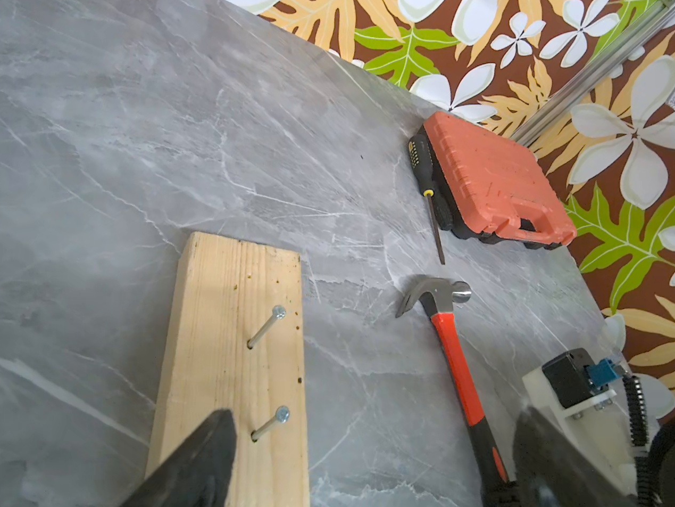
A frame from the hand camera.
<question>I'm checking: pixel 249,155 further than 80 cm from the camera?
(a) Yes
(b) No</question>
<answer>(b) No</answer>
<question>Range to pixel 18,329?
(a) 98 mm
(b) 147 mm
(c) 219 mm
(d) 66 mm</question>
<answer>(c) 219 mm</answer>
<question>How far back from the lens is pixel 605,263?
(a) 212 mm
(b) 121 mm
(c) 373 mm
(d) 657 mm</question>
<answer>(d) 657 mm</answer>
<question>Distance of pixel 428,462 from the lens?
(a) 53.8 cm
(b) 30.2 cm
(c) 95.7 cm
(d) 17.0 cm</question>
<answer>(b) 30.2 cm</answer>
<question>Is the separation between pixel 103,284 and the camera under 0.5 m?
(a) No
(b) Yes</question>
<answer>(b) Yes</answer>
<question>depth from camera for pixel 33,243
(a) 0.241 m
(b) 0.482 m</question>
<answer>(a) 0.241 m</answer>
